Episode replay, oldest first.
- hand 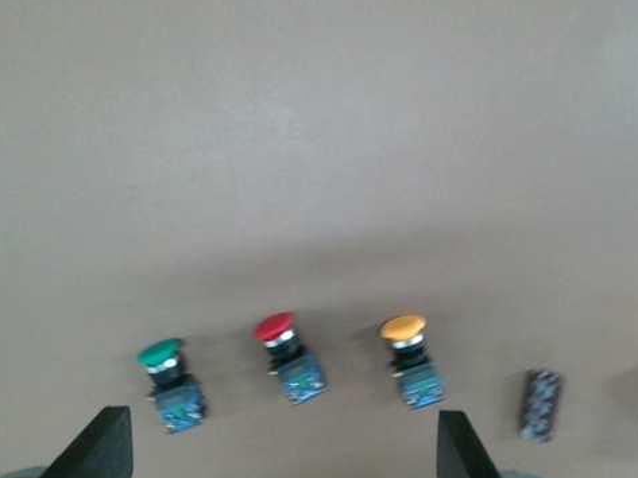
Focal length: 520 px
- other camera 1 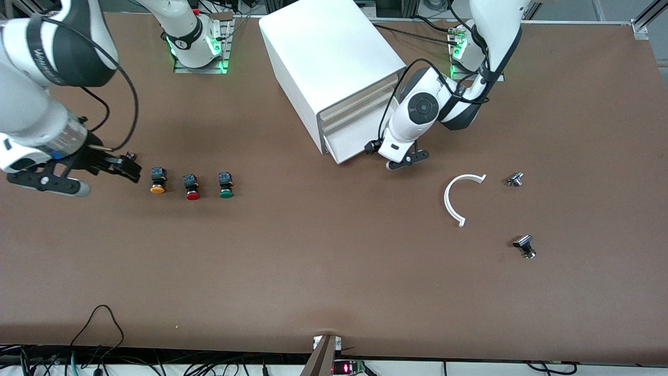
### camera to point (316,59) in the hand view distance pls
In camera coordinates, point (316,59) in the hand view has a depth of 469 millimeters.

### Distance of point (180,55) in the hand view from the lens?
From where the picture was taken, point (180,55) in the hand view is about 465 millimeters away.

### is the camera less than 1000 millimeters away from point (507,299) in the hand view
yes

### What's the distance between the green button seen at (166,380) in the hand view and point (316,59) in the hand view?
The Euclidean distance from the green button seen at (166,380) in the hand view to point (316,59) in the hand view measures 319 millimeters.

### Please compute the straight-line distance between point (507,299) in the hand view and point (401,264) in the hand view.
The actual distance between point (507,299) in the hand view and point (401,264) in the hand view is close to 109 millimeters.

